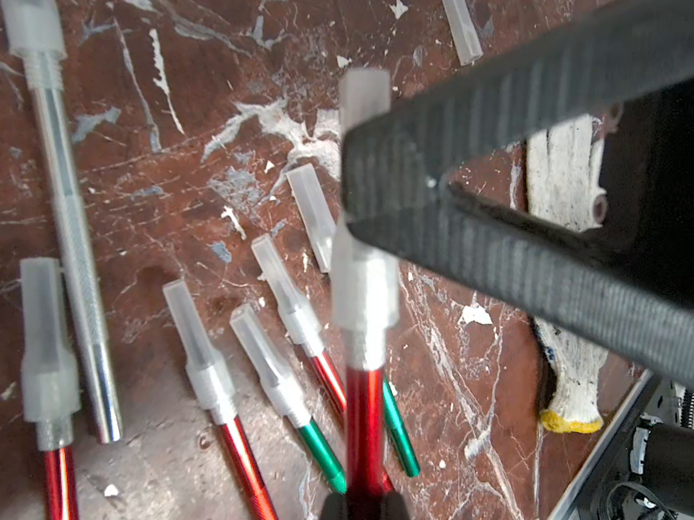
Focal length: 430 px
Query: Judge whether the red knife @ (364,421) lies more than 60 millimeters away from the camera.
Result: yes
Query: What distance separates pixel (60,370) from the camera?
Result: approx. 118 millimeters
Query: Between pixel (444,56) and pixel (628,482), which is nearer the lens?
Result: pixel (444,56)
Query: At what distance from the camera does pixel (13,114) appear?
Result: approx. 123 millimeters
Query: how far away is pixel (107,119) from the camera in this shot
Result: approx. 137 millimeters
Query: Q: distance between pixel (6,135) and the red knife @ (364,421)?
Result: approx. 121 millimeters
